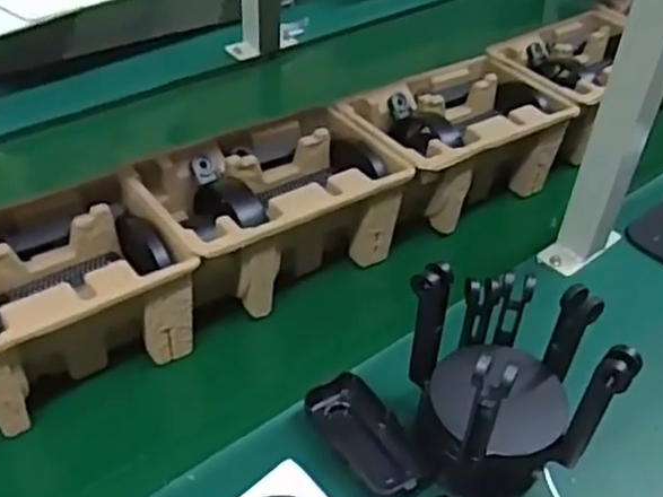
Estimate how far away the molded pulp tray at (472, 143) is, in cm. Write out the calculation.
Edge pixels: (405, 194), (579, 111)
Physical size ≈ 20.5 cm
Apparent size = √((579 - 405)² + (194 - 111)²) = 193 px
Focal length ≈ 740 px
Distance = focal length · physical size / apparent size = 740 · 20.5 / 193 = 78.6 cm
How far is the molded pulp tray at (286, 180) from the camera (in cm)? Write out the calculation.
Edge pixels: (193, 276), (413, 172)
Physical size ≈ 22.3 cm
Apparent size = √((413 - 193)² + (276 - 172)²) = 243 px
Distance = focal length · physical size / apparent size = 740 · 22.3 / 243 = 67.9 cm
